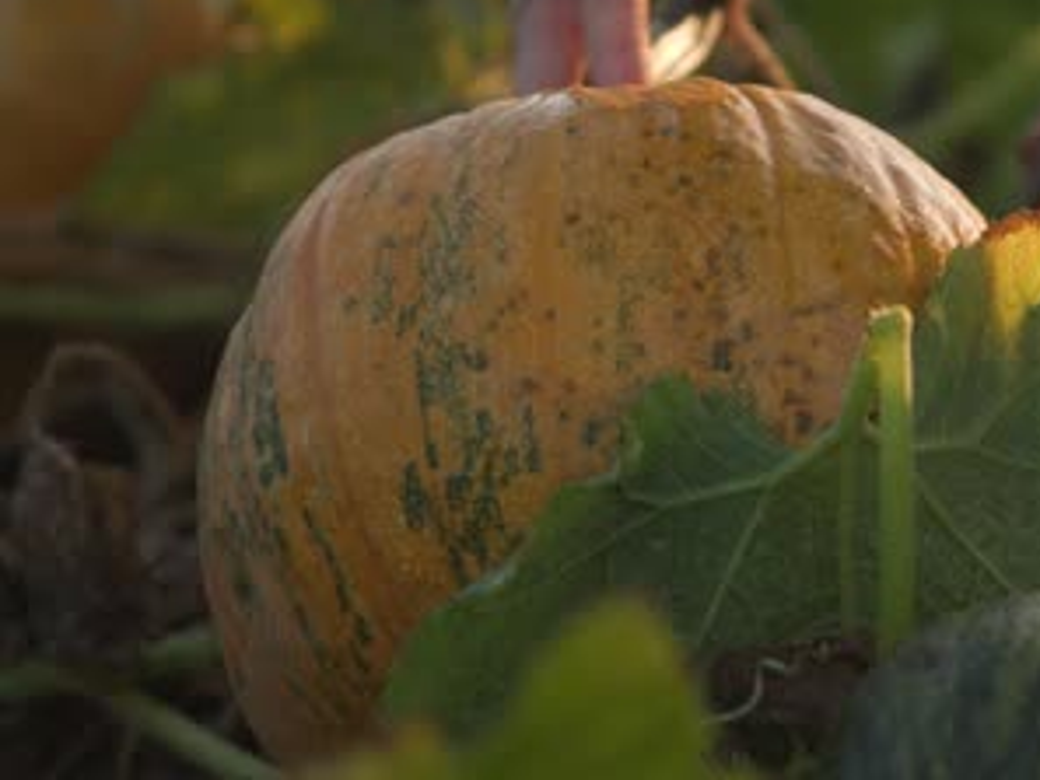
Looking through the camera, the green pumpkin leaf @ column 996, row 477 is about 104.4 centimetres away.
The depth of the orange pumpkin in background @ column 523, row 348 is 109.3 centimetres.
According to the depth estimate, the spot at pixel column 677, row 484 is 102.4 centimetres from the camera.
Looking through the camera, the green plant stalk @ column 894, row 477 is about 99.2 centimetres away.
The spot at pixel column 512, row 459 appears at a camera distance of 108.9 centimetres.
